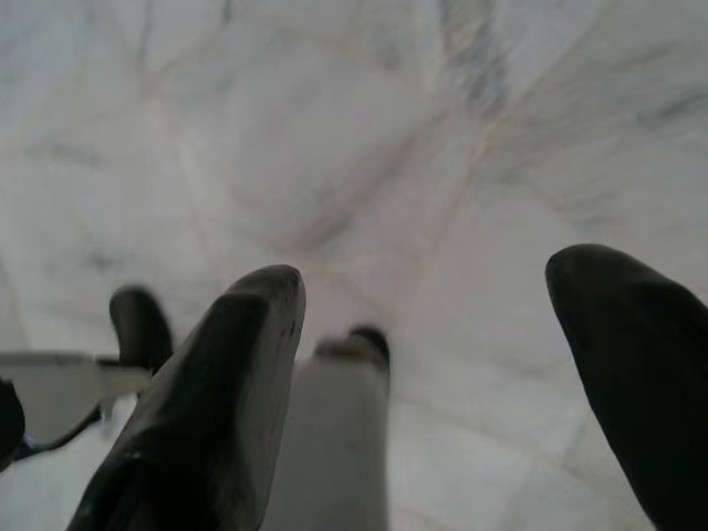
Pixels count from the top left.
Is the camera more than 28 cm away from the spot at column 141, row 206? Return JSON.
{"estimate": true}
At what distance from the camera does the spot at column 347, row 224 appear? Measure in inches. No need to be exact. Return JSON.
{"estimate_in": 25}
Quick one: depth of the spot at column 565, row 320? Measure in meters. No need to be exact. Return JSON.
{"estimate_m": 0.09}
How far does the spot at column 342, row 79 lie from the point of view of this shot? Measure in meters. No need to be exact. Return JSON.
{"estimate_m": 0.64}
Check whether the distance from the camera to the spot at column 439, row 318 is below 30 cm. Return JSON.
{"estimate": false}
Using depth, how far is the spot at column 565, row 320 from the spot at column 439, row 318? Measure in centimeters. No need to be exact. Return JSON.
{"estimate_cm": 54}
